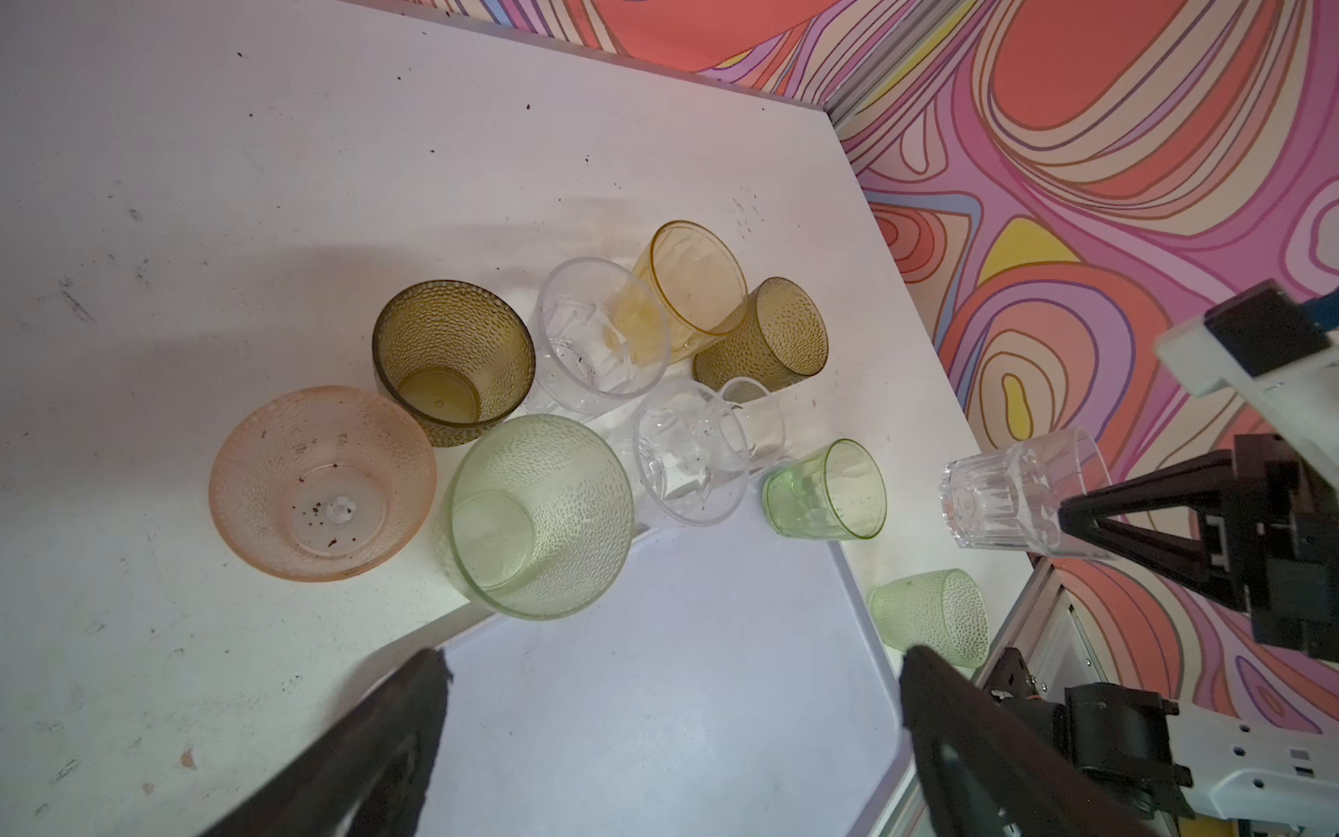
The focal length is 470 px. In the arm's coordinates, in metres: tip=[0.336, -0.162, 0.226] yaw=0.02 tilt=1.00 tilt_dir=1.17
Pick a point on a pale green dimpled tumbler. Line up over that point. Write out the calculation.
Pale green dimpled tumbler: at (927, 608)
Where the gripper would land: (460, 651)
Error right in the image ≈ 0.351 m
Error up in the image ≈ 0.024 m
Image right, in the arm's axes = (cos(yaw), sin(yaw)) = (cos(0.02), sin(0.02)) = (1.000, 0.020)
Image up, in the arm's axes = (-sin(yaw), cos(yaw)) = (-0.020, 1.000)
Move = error right * image right + error up * image up = 0.351 * (1.000, 0.020) + 0.024 * (-0.020, 1.000) = (0.351, 0.031) m
Target = tip + move = (0.336, -0.162) + (0.351, 0.031) = (0.687, -0.131) m
Distance to move = sqrt(0.351^2 + 0.031^2) = 0.352 m
Lined up to begin with (within 0.02 m)? 0.352 >= 0.02, so no
